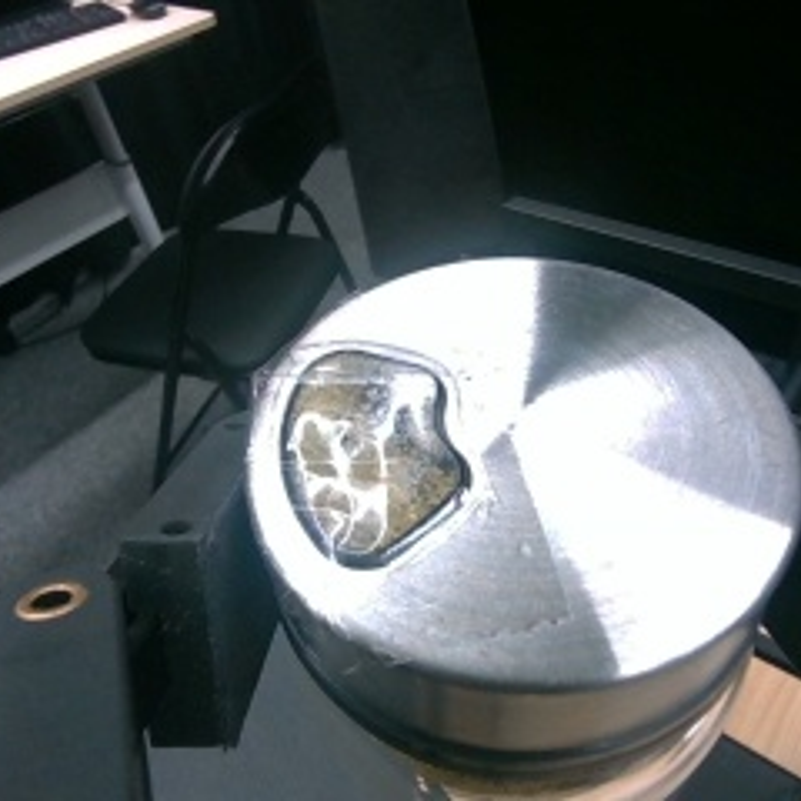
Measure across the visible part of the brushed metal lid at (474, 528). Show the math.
Actual size ≈ 5.5 cm
Edges: (251, 528), (799, 528)
Size in the image = 799 − 251 = 548 px
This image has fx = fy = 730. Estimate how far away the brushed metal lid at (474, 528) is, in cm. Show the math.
Distance = focal length × actual size / size in the image = 730 × 5.5 / 548 = 7.3 cm
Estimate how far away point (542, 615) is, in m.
0.067
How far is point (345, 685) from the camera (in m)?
0.073
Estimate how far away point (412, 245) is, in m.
1.470
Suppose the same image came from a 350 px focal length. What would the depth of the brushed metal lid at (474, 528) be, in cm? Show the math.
Distance = focal length × actual size / size in the image = 350 × 5.5 / 548 = 3.5 cm
